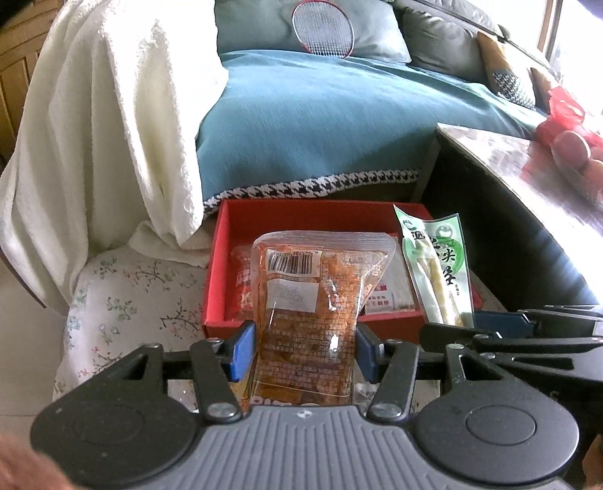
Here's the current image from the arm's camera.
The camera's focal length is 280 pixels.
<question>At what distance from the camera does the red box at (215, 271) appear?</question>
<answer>268 mm.</answer>
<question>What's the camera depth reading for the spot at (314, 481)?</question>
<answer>40 mm.</answer>
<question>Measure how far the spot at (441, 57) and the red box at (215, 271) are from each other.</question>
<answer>1222 mm.</answer>
